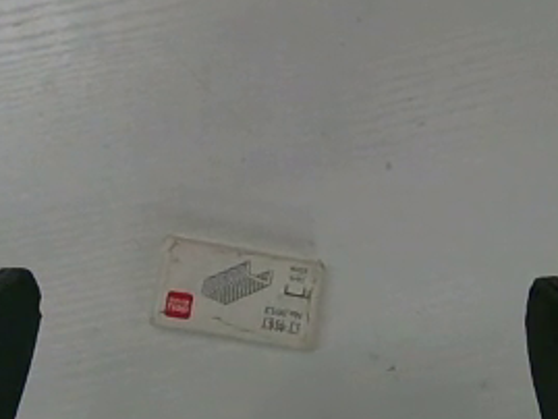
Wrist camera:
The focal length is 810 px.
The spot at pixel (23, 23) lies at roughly 27.3cm from the camera.
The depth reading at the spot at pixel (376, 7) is 28.9cm.
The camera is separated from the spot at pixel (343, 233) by 28.8cm.
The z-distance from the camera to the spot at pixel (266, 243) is 28.5cm.
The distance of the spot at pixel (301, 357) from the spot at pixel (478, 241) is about 7.7cm.
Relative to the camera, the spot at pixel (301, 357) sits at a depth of 28.7cm.
